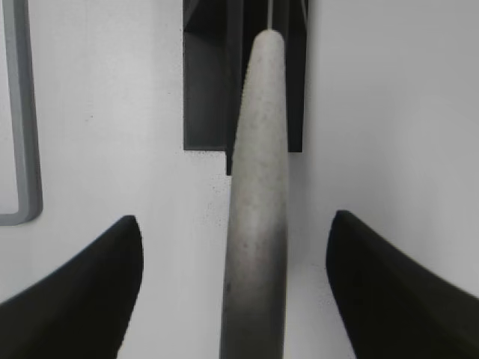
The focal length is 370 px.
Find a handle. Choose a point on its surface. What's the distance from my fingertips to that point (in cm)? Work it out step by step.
Where the fingertips would meet: at (237, 242), depth ≈ 12.1 cm
Handle: at (258, 186), depth ≈ 9.9 cm
Ahead = object depth − fingertip depth = 9.9 − 12.1 = -2.2 cm
Right of the fingertips ≈ 0.6 cm
Down from the fingertips ≈ -2.0 cm
Straight-line distance = √(ahead² + right² + down²) = √((-2.2)² + 0.6² + (-2.0)²) = 3.0 cm
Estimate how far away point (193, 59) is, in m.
0.231
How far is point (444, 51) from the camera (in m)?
0.238
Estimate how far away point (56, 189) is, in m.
0.245
